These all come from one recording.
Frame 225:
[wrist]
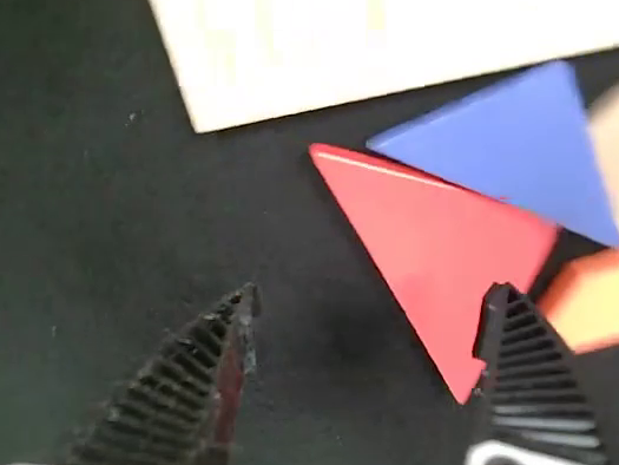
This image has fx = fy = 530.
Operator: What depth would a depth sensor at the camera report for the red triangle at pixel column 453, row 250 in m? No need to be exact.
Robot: 0.15 meters
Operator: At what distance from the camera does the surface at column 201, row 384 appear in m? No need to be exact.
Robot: 0.10 meters
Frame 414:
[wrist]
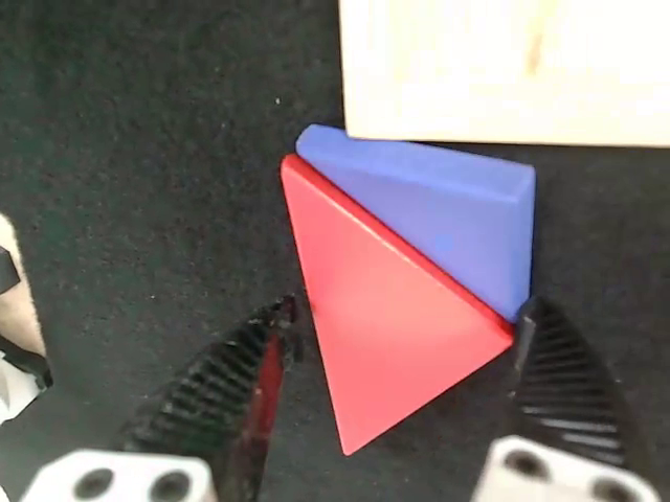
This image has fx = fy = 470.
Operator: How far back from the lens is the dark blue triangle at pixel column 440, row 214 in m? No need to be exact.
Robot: 0.10 meters
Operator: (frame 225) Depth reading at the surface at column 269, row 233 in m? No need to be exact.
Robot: 0.16 meters
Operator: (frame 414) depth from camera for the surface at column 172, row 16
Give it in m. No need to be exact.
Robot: 0.10 meters
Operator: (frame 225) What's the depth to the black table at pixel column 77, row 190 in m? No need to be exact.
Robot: 0.15 meters
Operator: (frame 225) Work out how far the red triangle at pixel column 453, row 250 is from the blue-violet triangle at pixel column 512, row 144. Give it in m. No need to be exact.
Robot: 0.03 meters
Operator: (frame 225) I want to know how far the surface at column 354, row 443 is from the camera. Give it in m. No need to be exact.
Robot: 0.20 meters
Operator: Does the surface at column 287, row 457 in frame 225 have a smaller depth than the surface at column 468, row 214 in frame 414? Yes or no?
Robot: No
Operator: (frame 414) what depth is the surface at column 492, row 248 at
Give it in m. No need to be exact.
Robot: 0.10 meters
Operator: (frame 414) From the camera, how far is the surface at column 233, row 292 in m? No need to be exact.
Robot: 0.14 meters
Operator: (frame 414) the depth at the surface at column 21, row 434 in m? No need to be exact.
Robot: 0.22 meters
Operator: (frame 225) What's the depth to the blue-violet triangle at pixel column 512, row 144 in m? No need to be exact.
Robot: 0.13 meters
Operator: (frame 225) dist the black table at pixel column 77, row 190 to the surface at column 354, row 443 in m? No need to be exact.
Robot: 0.13 meters
